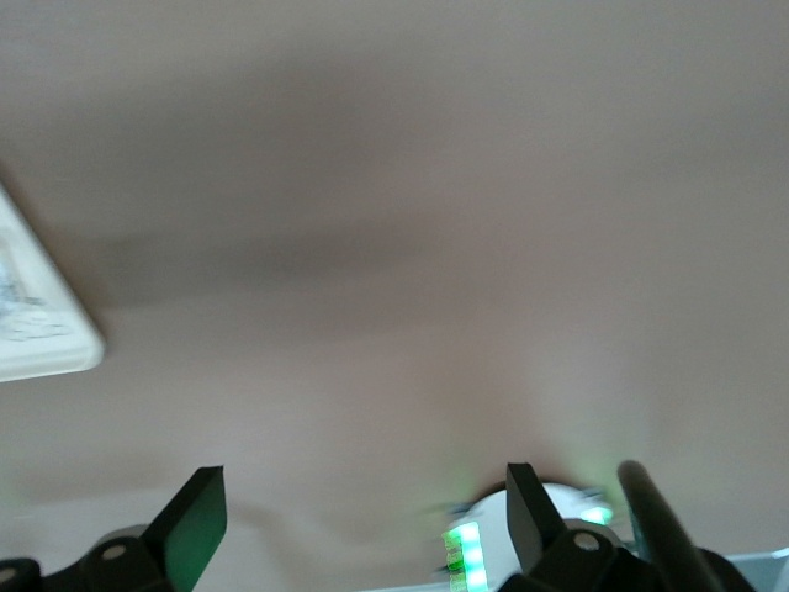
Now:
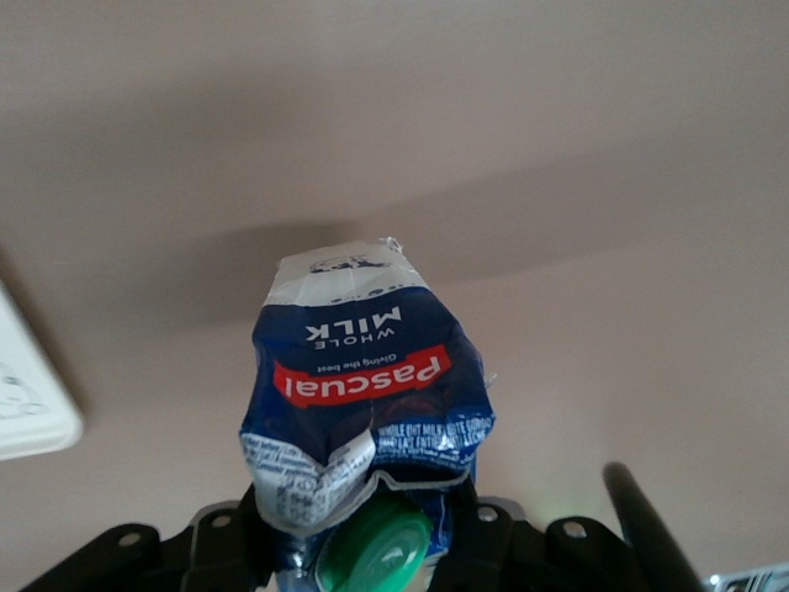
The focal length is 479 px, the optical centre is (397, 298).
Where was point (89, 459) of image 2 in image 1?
[113, 382]
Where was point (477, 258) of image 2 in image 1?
[493, 175]
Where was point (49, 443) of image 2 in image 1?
[76, 364]
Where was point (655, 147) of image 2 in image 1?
[714, 30]
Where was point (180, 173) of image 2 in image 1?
[167, 79]
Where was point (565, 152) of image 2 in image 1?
[596, 41]
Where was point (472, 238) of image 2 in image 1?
[487, 151]
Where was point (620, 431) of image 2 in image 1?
[665, 382]
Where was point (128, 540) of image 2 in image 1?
on the gripper
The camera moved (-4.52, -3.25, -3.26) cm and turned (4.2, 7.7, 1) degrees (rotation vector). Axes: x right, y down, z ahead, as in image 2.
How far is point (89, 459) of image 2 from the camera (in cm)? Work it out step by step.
In image 1: (113, 382)
Lens distortion: small
Without the rotation = (113, 382) rotated by (-4.2, -7.7, -1) degrees = (14, 435)
Disparity in x = 14 - 89 = -75 px
Pixels from centre = 14 - 397 = -383 px
Depth = (focal length * move right - pixels from centre * move ahead) / disparity = (479 * (-4.52) - (-383) * (-3.26)) / (-75) = (-2165.08 - 1248.58) / (-75) = -3413.66 / (-75) = 45.5 cm
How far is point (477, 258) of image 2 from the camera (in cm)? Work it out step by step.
In image 1: (493, 175)
Lens distortion: small
Without the rotation = (493, 175) rotated by (-4.2, -7.7, -1) degrees = (425, 213)
Disparity in x = 425 - 477 = -52 px
Pixels from centre = 425 - 397 = 28 px
Depth = (focal length * move right - pixels from centre * move ahead) / disparity = (479 * (-4.52) - 28 * (-3.26)) / (-52) = (-2165.08 - (-91.28)) / (-52) = -2073.8 / (-52) = 39.9 cm
